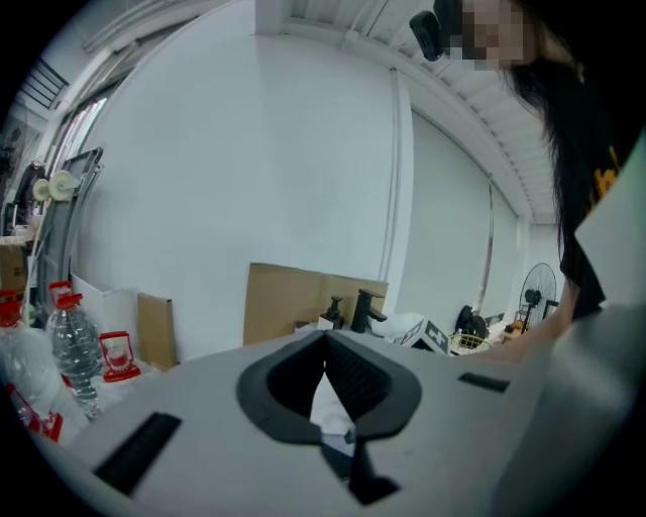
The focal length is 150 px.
| depth at pixel (428, 308) | 106.7 cm |
| pixel (349, 127) camera distance | 63.3 cm |
| pixel (452, 280) camera distance | 114.6 cm |
